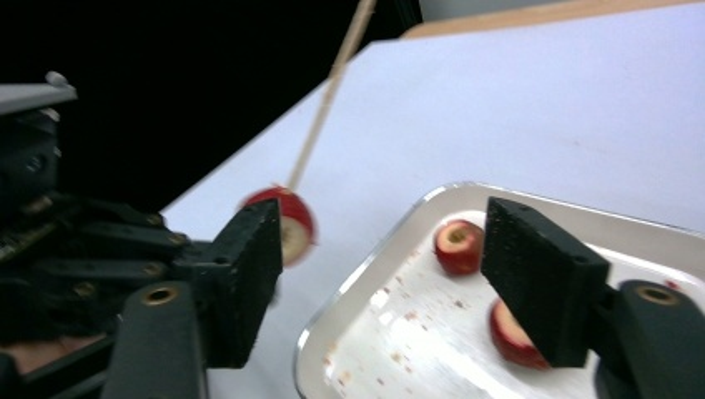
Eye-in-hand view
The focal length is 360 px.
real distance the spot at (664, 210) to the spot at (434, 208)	0.112 metres
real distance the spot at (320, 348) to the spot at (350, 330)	0.019 metres
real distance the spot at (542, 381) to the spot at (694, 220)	0.103 metres
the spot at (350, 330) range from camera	0.200 metres
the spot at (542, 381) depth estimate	0.141 metres
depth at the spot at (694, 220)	0.163 metres
